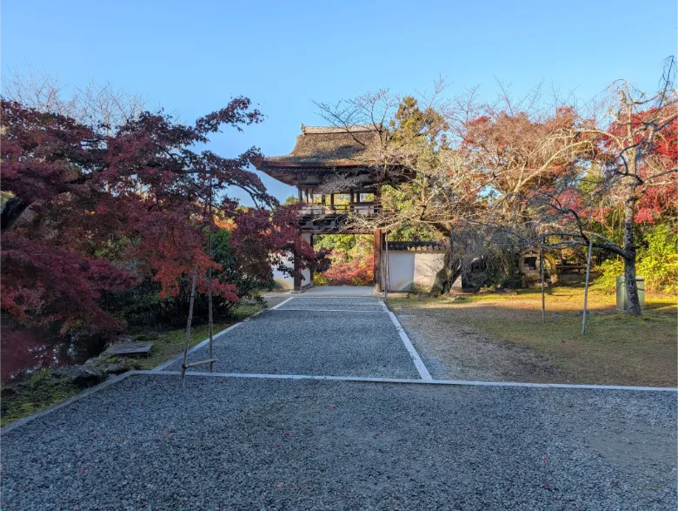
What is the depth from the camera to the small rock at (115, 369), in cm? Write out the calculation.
Edges: (105, 370), (127, 370)
Actual size across the view: about 25.1 cm
Apparent size = 127 - 105 = 22 px
Focal length: about 450 px
Distance from the camera = focal length * actual size / apparent size = 450 * 25.1 / 22 = 513.4 cm
